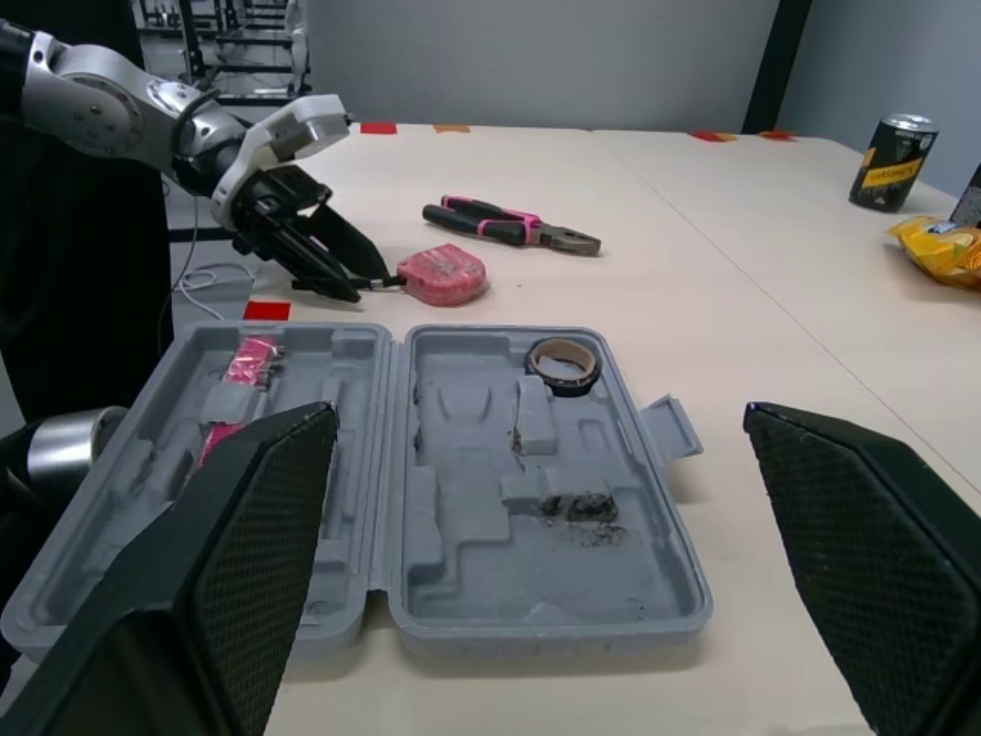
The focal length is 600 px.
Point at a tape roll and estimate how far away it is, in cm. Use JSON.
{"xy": [560, 361], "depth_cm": 35.8}
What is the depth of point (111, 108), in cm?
37.6
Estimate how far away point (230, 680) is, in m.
0.06
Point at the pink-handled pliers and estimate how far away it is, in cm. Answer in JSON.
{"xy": [457, 213], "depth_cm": 51.1}
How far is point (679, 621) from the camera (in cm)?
21.7
